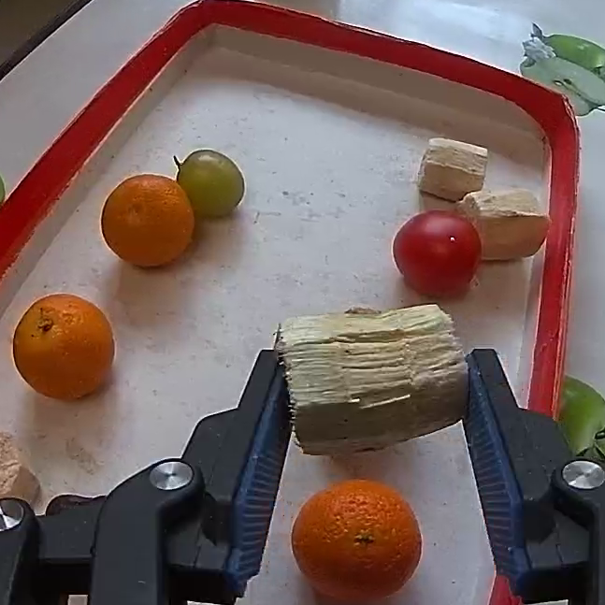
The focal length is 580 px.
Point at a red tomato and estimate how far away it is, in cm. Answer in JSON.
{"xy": [438, 247], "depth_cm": 20.6}
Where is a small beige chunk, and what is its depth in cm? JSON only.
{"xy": [453, 166], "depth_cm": 24.0}
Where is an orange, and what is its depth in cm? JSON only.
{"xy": [354, 538], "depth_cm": 13.4}
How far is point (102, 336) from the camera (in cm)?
17.1
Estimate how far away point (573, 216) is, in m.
0.222
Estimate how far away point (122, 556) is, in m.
0.060
